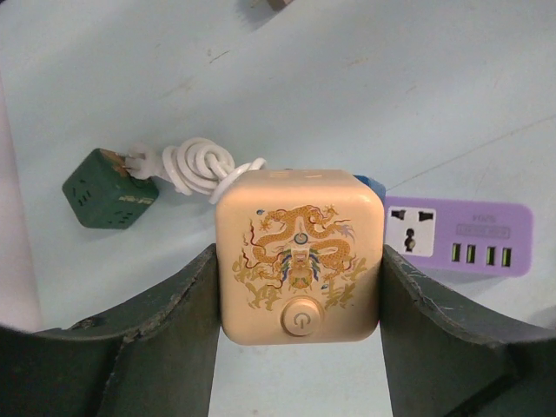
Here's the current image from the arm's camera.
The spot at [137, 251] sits 15.9 inches from the camera.
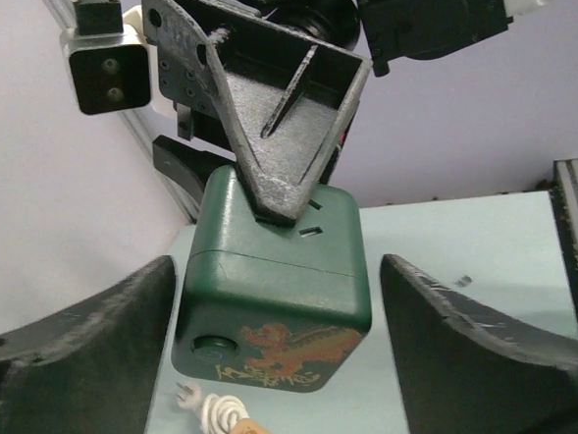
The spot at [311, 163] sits 5.8 inches from the camera.
